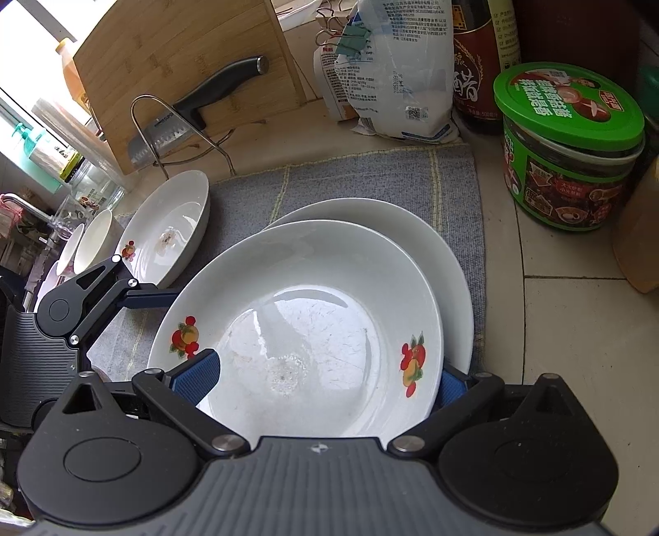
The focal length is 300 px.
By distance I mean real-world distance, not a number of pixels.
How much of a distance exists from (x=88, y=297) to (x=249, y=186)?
0.201 metres

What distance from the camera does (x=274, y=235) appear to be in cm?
17.3

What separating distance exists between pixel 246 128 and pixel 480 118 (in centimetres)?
31.3

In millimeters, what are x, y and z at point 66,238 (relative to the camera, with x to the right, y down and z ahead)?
(-615, -106, 556)

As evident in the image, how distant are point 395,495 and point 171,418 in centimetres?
5.4

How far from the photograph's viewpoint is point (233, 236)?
289mm

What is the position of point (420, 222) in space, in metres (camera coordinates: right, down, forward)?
(0.055, -0.032, 0.157)

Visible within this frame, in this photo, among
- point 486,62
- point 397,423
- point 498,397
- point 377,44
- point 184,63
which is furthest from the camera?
point 184,63

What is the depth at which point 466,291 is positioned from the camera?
0.408ft

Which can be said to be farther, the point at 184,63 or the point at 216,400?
the point at 184,63

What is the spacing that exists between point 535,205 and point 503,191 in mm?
36

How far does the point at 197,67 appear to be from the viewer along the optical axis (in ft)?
0.814

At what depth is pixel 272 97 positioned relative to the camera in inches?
9.98

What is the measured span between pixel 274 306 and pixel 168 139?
29.2 cm

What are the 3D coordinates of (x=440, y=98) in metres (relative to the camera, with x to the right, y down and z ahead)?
(0.090, -0.136, 0.184)

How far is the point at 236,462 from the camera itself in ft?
0.164

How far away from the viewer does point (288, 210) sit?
26.9 centimetres

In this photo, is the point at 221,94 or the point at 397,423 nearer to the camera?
the point at 397,423

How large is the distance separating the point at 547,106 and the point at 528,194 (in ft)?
0.199

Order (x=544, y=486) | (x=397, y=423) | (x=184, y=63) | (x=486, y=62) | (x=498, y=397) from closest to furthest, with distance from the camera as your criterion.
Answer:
(x=544, y=486)
(x=498, y=397)
(x=397, y=423)
(x=486, y=62)
(x=184, y=63)

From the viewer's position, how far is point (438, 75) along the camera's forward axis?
0.550ft

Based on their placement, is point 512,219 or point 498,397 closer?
point 498,397

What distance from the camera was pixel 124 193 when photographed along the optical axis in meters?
0.534
